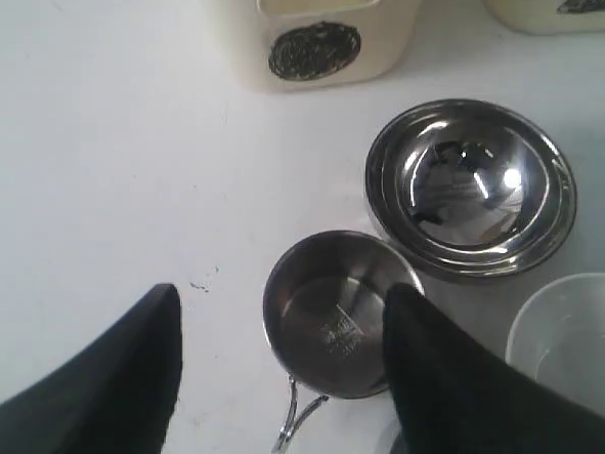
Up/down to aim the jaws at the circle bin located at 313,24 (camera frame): Up.
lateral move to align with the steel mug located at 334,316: 1.4 in to the right.
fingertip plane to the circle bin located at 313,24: 10.0 in.
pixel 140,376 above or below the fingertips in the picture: Below.
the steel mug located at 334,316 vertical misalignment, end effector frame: 4.7 in down.
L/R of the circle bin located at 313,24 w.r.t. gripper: Right.
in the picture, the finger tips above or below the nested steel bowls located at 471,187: Below.
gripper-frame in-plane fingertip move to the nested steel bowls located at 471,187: 4.8 in to the right and 1.7 in down.
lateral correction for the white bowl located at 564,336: Right.
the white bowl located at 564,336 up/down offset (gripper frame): 4.8 in down.
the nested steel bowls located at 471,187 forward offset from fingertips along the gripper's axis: 7.9 in.
